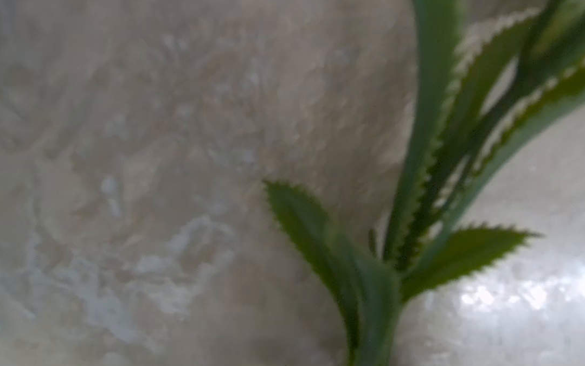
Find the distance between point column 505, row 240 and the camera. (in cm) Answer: 7.1 cm
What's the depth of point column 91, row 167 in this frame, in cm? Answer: 8.4 cm
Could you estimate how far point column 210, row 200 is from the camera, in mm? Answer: 81 mm
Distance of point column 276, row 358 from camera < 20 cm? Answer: yes
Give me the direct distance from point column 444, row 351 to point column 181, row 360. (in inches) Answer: 2.7 in
